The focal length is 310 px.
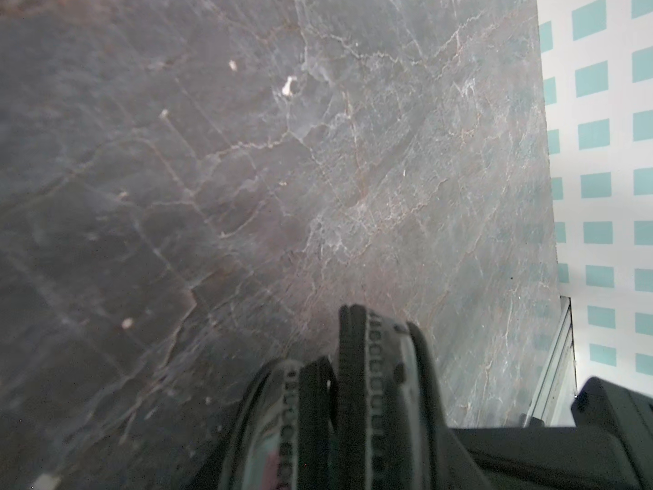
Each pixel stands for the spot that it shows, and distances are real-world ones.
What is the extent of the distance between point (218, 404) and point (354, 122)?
0.354 ft

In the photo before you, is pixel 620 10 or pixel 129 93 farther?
pixel 620 10

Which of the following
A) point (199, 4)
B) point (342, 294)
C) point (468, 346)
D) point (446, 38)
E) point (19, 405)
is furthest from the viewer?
point (468, 346)

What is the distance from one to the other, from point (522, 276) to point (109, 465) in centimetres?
32.5

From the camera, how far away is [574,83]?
360 millimetres

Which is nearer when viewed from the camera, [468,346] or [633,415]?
[633,415]

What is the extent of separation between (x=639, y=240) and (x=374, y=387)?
487 millimetres

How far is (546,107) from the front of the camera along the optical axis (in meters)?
0.385

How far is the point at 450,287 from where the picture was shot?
0.189 meters

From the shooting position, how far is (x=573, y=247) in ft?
1.382

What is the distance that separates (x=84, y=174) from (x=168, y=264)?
0.085ft

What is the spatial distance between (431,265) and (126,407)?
148mm

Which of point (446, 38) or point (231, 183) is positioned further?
point (446, 38)

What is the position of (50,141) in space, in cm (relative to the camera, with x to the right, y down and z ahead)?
(-5.7, -2.0, 6.5)

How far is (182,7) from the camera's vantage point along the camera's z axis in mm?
81

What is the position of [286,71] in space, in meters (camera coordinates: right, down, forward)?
(-0.014, -0.055, 0.104)

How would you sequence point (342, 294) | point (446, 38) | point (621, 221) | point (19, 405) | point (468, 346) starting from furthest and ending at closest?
1. point (621, 221)
2. point (468, 346)
3. point (446, 38)
4. point (342, 294)
5. point (19, 405)

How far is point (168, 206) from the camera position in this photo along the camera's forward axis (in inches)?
3.15

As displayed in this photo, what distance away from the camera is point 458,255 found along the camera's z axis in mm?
195

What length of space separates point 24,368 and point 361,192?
11.1 centimetres

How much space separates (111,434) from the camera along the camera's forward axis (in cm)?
7.3

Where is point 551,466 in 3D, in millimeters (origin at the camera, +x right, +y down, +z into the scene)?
(65, 59, 87)

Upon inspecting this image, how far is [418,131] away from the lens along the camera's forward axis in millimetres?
161
